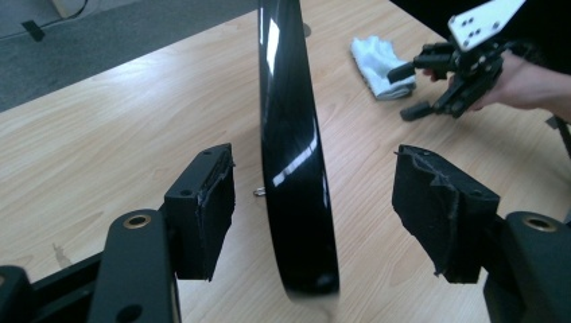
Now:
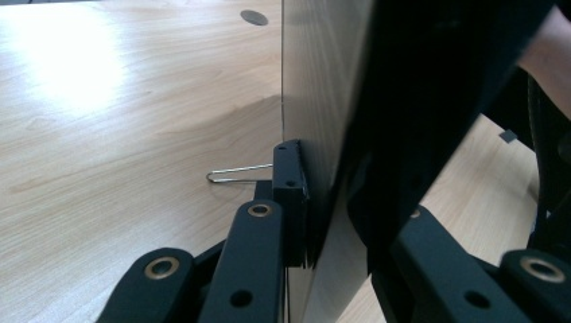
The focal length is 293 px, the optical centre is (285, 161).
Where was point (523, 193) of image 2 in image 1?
[562, 183]
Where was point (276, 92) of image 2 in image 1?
[324, 111]
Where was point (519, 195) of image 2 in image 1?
[557, 187]
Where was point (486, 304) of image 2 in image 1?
on the gripper
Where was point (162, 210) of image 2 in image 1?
[251, 233]
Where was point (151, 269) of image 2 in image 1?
on the gripper
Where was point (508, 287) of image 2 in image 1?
on the gripper
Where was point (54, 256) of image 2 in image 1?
hidden
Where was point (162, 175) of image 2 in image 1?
[247, 205]
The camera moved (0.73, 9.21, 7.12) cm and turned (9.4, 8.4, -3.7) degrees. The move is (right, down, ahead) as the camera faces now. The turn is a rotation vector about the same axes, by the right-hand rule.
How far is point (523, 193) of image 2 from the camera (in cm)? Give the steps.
Same point in image 1: (562, 183)
Lens distortion: small
Corrected for the turn = (562, 183) rotated by (-9.4, -8.4, 3.7) degrees = (493, 242)
Shift in y = 242 - 193 = 49 px
Pixels from centre = 242 - 161 = 81 px
Depth = (focal length × move down - pixels from centre × move ahead) / shift = (293 × 9.21 - 81 × 7.12) / 49 = (2698.53 - 576.72) / 49 = 2121.81 / 49 = 43.3 cm
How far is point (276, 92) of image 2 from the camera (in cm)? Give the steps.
Same point in image 1: (324, 111)
Lens distortion: small
Corrected for the turn = (324, 111) rotated by (-9.4, -8.4, 3.7) degrees = (282, 161)
Shift in y = 161 - 92 = 69 px
Pixels from centre = 161 - 161 = 0 px
Depth = (focal length × move down - pixels from centre × move ahead) / shift = (293 × 9.21 - 0 × 7.12) / 69 = (2698.53 - 0) / 69 = 2698.53 / 69 = 39.1 cm
